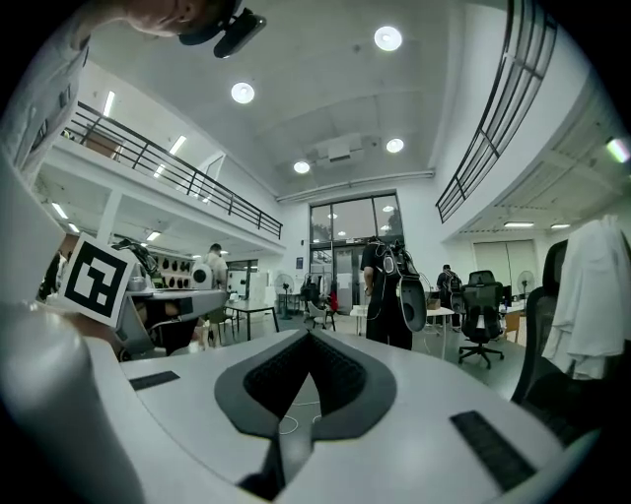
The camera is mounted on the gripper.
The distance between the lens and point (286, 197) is 6.00 m.
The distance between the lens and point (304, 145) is 4.42 m.
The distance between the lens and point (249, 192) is 4.79 m.
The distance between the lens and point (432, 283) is 3.82 m.
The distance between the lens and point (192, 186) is 3.11 m.
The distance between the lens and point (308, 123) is 3.65 m.
